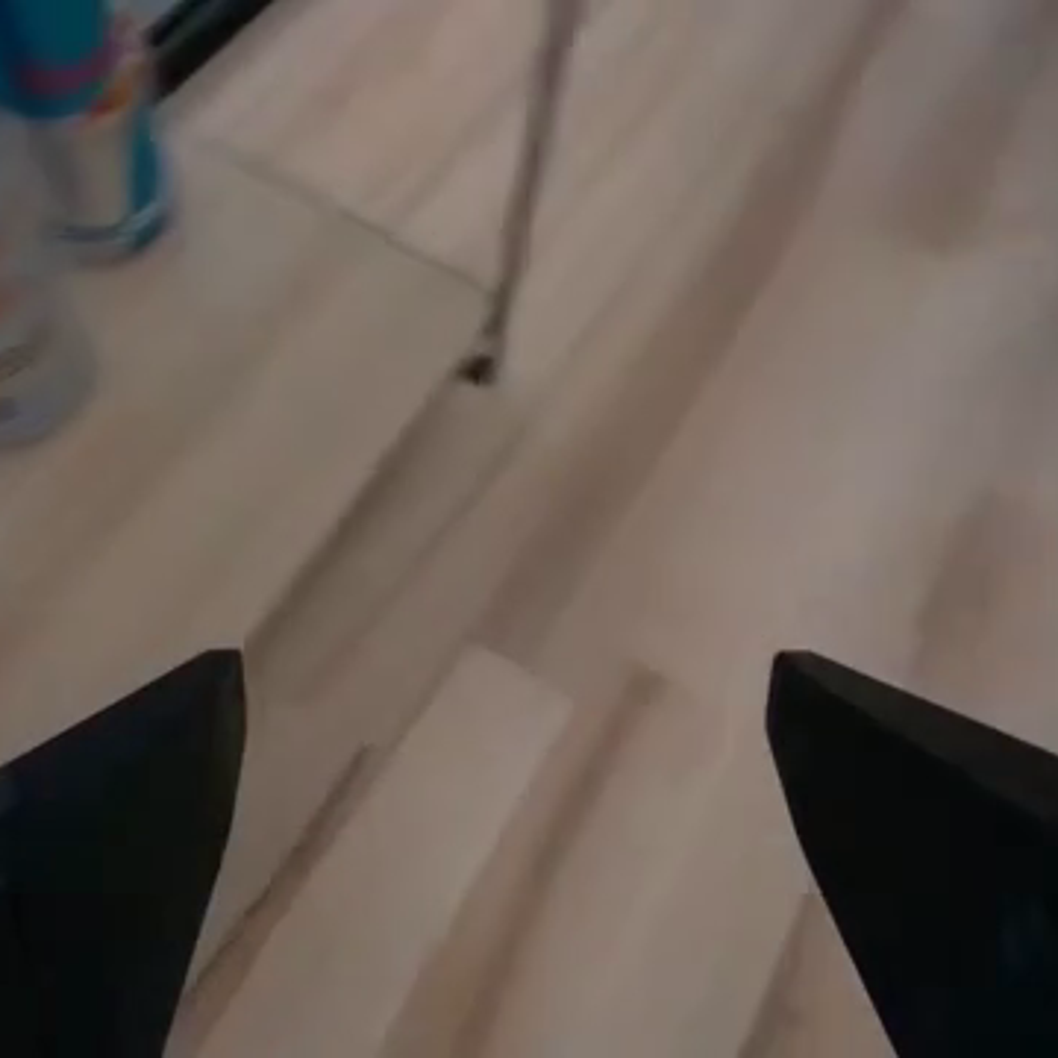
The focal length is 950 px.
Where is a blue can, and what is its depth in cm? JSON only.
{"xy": [57, 54], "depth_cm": 25.8}
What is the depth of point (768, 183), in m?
0.43
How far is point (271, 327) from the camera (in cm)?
32.8
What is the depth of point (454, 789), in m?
0.31
